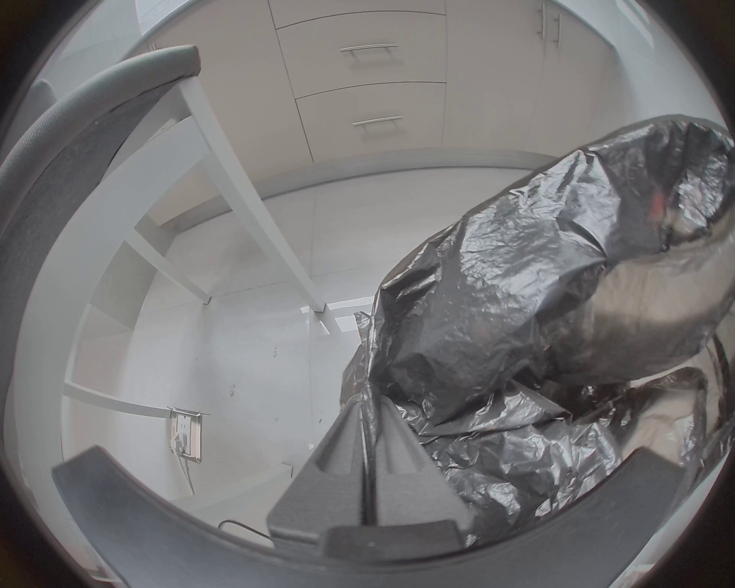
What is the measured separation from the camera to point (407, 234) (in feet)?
1.71

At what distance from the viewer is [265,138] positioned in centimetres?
48.6

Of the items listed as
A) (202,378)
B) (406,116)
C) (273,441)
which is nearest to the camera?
(273,441)

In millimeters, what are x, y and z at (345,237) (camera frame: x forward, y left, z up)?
(542, 58, 159)

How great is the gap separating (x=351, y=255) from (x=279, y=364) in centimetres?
31.1

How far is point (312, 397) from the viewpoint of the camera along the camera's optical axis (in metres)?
0.34

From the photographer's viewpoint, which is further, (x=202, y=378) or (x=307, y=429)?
(x=202, y=378)

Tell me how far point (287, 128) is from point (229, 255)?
449mm

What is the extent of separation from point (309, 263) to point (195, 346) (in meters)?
0.39

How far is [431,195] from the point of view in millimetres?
606

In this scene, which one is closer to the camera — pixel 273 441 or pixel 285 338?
pixel 273 441

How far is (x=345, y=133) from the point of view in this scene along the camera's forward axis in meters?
0.52

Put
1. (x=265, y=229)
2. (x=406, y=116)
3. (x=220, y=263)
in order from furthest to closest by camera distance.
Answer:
(x=220, y=263) → (x=406, y=116) → (x=265, y=229)

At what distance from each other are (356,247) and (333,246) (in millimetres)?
67

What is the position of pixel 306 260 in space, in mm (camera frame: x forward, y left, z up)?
(519, 161, 93)

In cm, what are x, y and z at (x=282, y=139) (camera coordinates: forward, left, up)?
(50.3, 26.8, 49.4)

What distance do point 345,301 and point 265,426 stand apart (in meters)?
0.31

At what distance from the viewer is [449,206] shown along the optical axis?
56.6 cm

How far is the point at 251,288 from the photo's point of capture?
0.49 metres

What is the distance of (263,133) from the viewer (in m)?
0.47

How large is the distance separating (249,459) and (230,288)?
440mm

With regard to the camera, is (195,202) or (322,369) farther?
(195,202)

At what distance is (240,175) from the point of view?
0.548ft
